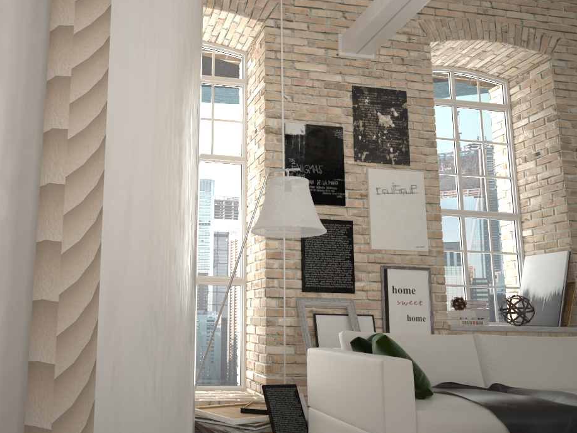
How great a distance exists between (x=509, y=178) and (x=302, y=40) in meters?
3.04

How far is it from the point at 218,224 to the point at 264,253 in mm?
796

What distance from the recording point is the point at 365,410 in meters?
3.17

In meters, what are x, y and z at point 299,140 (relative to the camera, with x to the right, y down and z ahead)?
(0.10, -0.72, 5.41)

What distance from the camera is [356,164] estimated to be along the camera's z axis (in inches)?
220

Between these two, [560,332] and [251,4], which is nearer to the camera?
[251,4]

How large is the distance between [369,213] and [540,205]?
7.36ft

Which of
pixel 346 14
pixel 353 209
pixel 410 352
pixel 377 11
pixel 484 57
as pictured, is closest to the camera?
pixel 410 352

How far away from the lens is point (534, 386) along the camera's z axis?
13.6 ft

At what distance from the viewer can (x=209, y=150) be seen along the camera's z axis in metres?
5.85

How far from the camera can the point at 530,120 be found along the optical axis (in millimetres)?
6842

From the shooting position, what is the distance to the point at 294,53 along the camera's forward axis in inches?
220

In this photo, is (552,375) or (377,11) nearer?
(552,375)

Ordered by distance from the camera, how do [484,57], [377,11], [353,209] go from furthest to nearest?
[484,57] → [353,209] → [377,11]

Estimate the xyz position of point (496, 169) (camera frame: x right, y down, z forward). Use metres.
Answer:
(2.37, -0.54, 6.97)

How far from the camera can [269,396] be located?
4.12m

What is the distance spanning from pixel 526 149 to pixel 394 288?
2.61m

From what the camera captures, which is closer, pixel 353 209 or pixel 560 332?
pixel 353 209

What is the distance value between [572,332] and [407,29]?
3418 millimetres

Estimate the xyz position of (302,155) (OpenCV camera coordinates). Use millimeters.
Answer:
(128, -573, 5394)

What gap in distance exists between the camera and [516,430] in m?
3.18

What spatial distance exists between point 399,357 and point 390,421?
330 millimetres

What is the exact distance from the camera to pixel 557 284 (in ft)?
20.3
